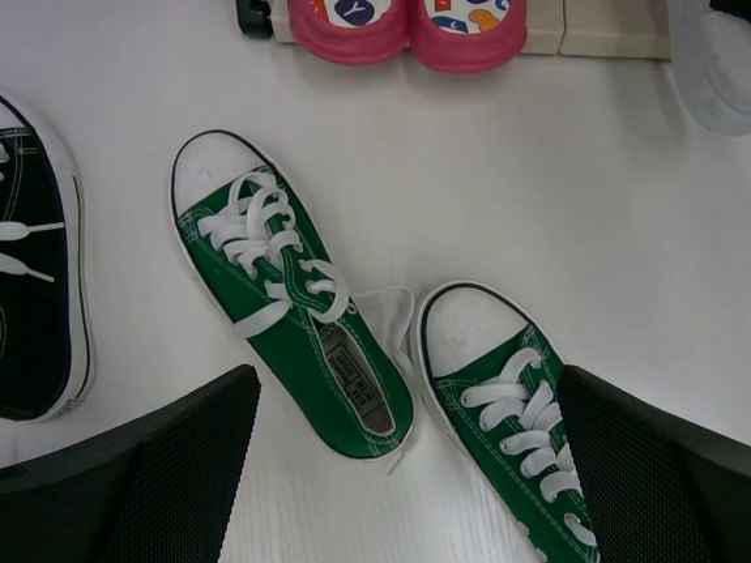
To shift a digital zoom from framing the pink flip-flop seen at (457,35) to framing the green sneaker seen at (254,247), which horizontal direction must the view pan in the image, right or left?
(1) left
(2) right
(1)
Scanning the image left to right, which of the green sneaker seen at (254,247) or the pink flip-flop seen at (457,35) would the arm reach last?
(1) the pink flip-flop
(2) the green sneaker
(1)
